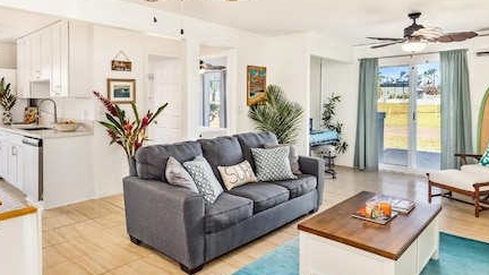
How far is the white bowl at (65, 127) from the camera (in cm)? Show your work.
Opposite edges: (53, 126), (79, 126)
Physical size: about 35.4 cm
Size in the image = 79 - 53 = 26 px
Focal length: about 350 px
Distance from the camera = focal length * physical size / size in the image = 350 * 35.4 / 26 = 476.5 cm
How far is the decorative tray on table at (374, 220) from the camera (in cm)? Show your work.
Opposite edges: (352, 217), (398, 215)
Physical size: about 35.0 cm
Size in the image = sqrt((398 - 352)^2 + (217 - 215)^2) = 46 px
Distance from the camera = focal length * physical size / size in the image = 350 * 35.0 / 46 = 266.3 cm
